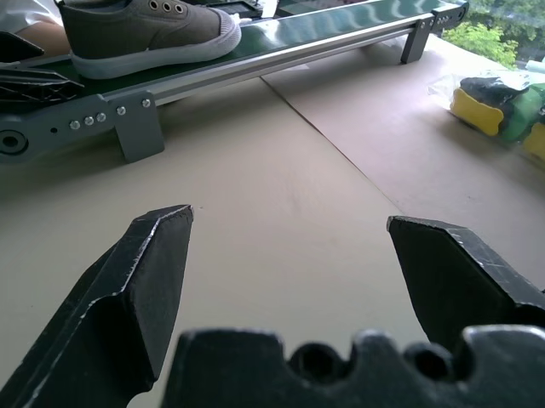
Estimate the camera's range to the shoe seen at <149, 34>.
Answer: 28.8 centimetres.
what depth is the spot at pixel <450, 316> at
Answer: 7.4 centimetres.
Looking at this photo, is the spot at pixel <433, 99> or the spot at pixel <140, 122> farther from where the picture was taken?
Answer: The spot at pixel <433, 99>.
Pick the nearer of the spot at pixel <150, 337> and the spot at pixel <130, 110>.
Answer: The spot at pixel <150, 337>.
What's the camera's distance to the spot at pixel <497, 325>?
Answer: 6.1 centimetres.
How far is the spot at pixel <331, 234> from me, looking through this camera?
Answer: 27.4 centimetres.
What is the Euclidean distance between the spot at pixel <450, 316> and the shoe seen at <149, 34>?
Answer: 30.8 centimetres.
